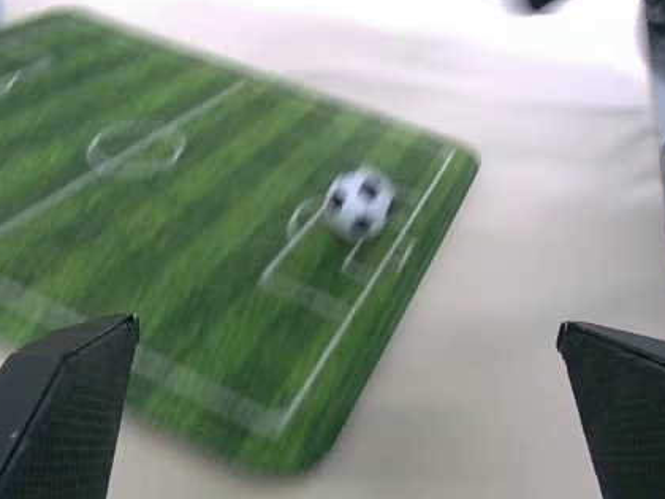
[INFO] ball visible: Yes.
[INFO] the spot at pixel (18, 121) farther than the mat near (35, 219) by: 47 mm.
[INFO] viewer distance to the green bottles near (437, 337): No green bottles in view.
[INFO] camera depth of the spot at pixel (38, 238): 186 mm.
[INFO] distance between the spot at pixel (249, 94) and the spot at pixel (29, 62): 100 mm.
